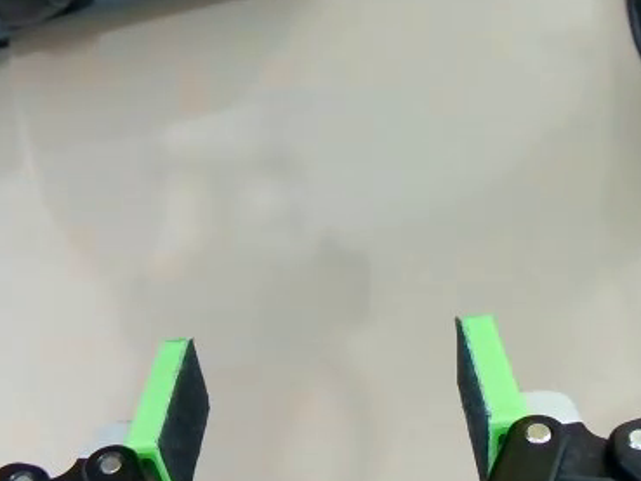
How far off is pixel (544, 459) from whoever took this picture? 3.7 inches.
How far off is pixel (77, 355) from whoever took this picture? 15.1 inches.
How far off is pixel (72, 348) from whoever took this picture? 15.1 inches.
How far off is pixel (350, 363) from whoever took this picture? 16.0 inches.
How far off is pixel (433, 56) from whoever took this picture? 15.9 inches.
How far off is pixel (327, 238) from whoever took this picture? 15.8 inches.
